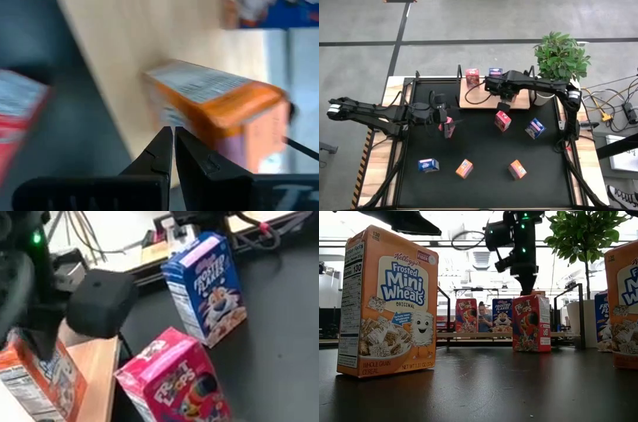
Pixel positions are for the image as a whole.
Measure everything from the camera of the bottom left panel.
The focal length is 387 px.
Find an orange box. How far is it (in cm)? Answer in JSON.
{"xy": [42, 383], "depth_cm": 39.8}
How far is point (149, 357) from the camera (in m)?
0.34
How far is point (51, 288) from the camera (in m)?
0.31
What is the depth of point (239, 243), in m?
0.62
